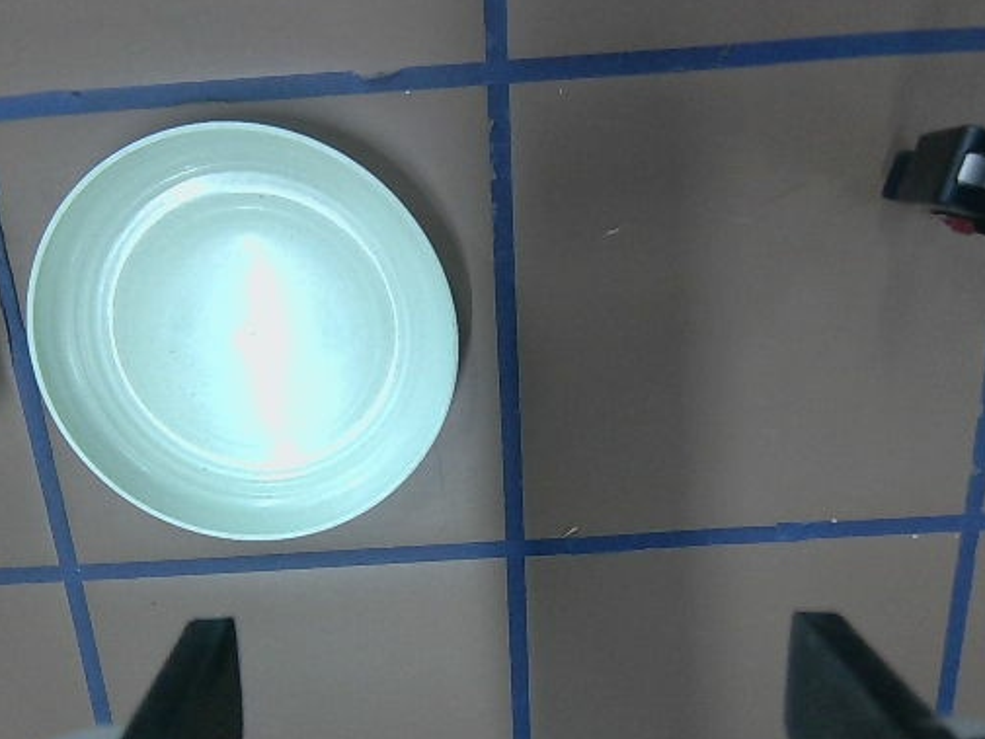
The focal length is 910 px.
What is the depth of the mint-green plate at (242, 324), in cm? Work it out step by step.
True size ~ 19.7 cm
Edges: (86, 176), (397, 486)
Size in the image = sqrt((397 - 86)**2 + (486 - 176)**2) = 439 px
Depth = focal length * true size / size in the image = 910 * 19.7 / 439 = 40.8 cm
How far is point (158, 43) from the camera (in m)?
0.398
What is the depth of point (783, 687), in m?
0.512
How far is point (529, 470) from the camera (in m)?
0.467
